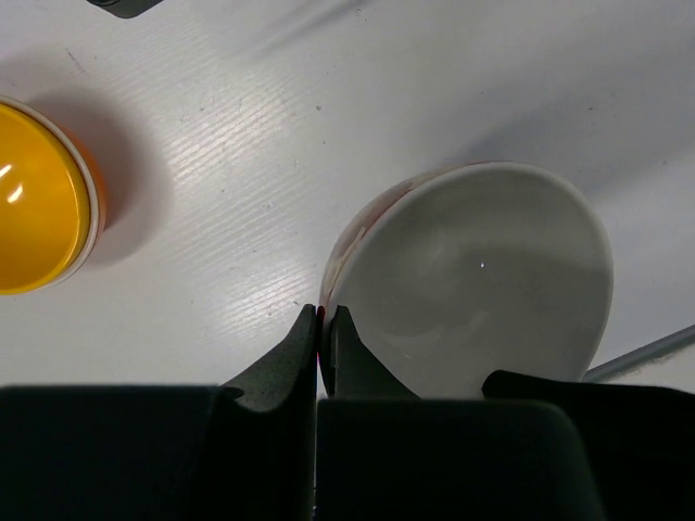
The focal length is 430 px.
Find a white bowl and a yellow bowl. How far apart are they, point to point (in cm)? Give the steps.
White bowl: at (471, 271), depth ≈ 19.6 cm
Yellow bowl: at (47, 216), depth ≈ 26.5 cm
Offset in the image plane ≈ 24.9 cm
Depth offset = 26.5 - 19.6 = 6.9 cm
Straight-line distance = sqrt(offset in the image plane^2 + depth offset^2) = sqrt(24.9^2 + 6.9^2) = 25.8 cm
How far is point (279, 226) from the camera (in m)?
0.31
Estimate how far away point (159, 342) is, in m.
0.34
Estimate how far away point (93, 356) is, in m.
0.34
